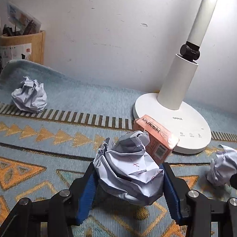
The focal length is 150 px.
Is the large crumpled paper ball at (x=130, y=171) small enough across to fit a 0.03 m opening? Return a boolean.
False
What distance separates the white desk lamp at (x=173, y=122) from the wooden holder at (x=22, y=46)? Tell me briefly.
About 0.282 m apart.
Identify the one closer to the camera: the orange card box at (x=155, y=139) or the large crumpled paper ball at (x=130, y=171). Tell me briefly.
Pretty sure it's the large crumpled paper ball.
